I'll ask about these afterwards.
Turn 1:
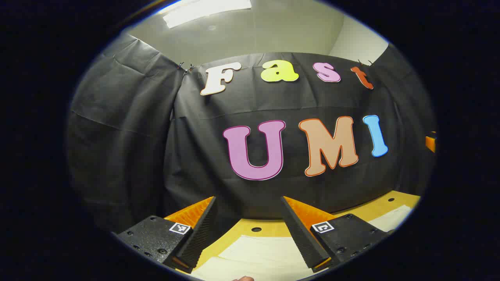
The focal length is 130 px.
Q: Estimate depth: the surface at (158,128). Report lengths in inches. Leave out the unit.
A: 25.6
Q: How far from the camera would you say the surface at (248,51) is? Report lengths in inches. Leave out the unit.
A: 36.4
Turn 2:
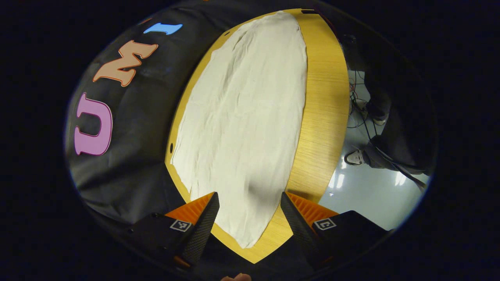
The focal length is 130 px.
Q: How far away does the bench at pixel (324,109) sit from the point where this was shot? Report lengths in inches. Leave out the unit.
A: 4.9
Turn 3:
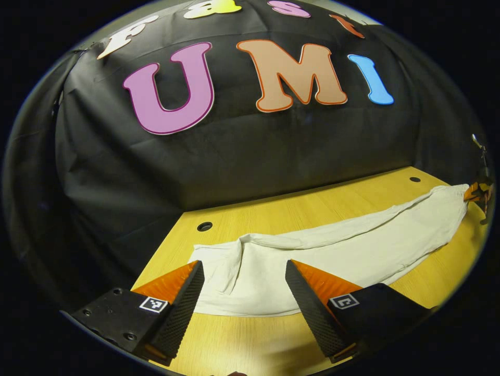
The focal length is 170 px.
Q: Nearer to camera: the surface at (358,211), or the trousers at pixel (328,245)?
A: trousers at pixel (328,245)
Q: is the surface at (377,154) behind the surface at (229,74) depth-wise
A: Yes
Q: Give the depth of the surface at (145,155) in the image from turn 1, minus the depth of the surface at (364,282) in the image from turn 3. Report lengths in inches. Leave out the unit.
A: 14.9
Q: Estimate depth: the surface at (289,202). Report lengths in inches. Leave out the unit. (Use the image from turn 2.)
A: 4.4
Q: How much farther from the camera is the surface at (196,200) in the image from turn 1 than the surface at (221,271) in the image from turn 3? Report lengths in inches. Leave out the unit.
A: 13.4
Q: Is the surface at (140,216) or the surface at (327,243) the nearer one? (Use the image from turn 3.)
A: surface at (327,243)
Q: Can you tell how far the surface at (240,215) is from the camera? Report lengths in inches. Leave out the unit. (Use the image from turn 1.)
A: 25.9
